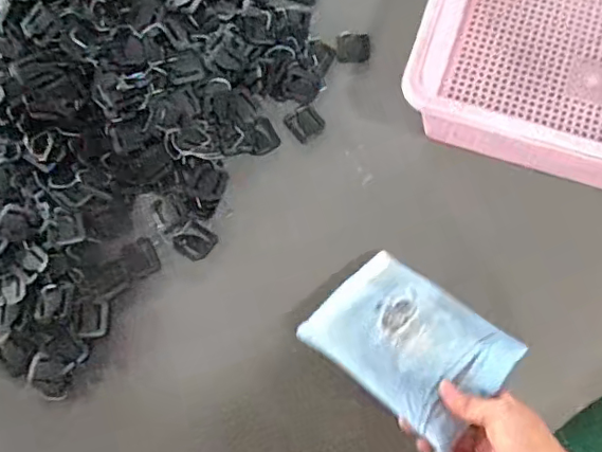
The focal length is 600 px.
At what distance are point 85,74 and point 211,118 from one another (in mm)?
141

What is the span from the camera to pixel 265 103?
66.2 centimetres

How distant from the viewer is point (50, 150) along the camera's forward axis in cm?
64.9

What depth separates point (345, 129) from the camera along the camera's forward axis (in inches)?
25.77

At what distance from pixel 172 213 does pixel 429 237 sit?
0.263 meters

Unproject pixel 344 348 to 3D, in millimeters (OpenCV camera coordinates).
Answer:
(37, 105, 511)

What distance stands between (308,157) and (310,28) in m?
0.155

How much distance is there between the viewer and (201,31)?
66.9 cm

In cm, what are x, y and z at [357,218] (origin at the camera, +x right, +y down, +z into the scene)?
(5.8, -0.8, 61.4)

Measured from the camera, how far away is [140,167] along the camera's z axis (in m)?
0.640

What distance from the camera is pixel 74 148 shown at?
2.125ft

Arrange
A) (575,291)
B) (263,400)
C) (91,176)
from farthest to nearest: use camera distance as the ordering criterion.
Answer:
1. (575,291)
2. (91,176)
3. (263,400)

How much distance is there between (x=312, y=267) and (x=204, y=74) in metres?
0.244

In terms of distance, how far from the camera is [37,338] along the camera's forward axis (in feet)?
1.945

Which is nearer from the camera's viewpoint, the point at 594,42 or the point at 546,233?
the point at 594,42

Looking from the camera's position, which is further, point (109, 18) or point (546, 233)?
point (546, 233)

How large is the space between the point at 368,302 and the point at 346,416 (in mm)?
124

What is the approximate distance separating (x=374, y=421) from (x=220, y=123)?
0.347 metres

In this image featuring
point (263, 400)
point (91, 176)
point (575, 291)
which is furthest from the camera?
point (575, 291)

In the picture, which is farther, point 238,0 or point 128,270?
point 238,0

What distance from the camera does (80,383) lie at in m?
0.583

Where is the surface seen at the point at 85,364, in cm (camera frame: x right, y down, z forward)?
(-20.7, 13.3, 58.7)

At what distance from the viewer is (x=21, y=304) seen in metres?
0.601
